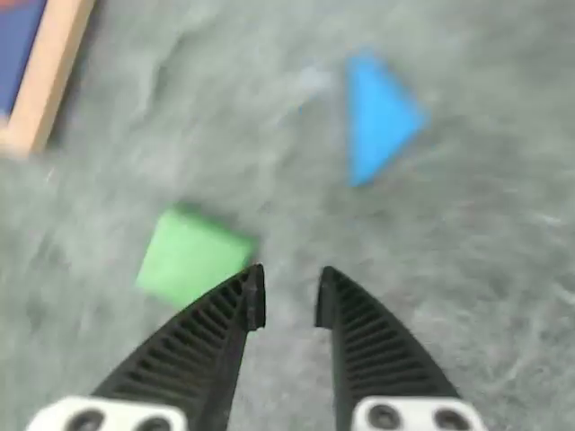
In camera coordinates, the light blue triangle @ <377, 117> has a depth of 14.9cm.
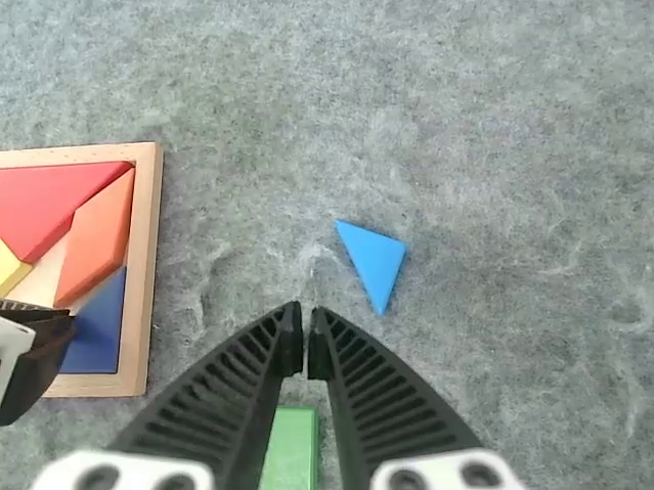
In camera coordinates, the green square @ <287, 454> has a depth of 18.7cm.
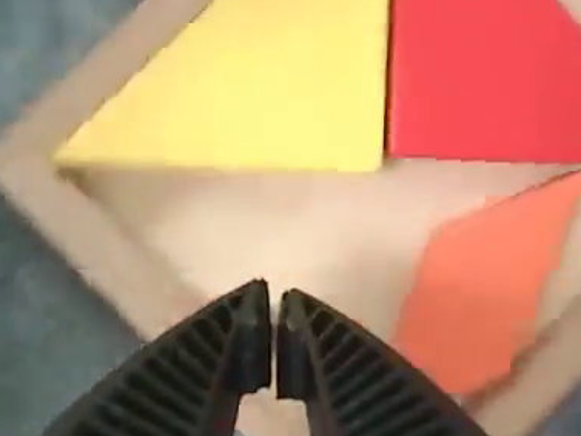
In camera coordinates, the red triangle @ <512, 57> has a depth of 14.4cm.
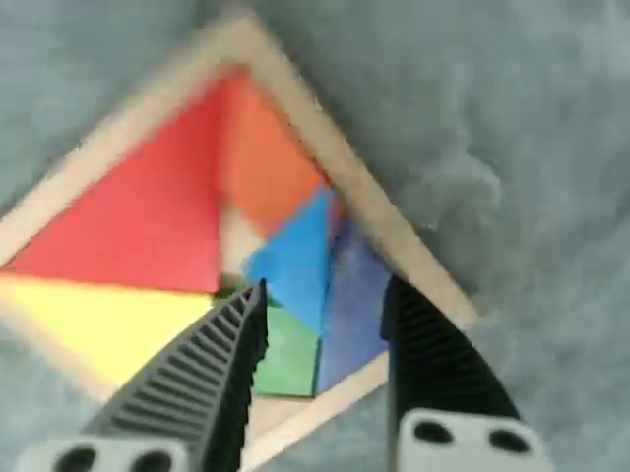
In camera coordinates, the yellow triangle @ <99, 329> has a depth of 15.0cm.
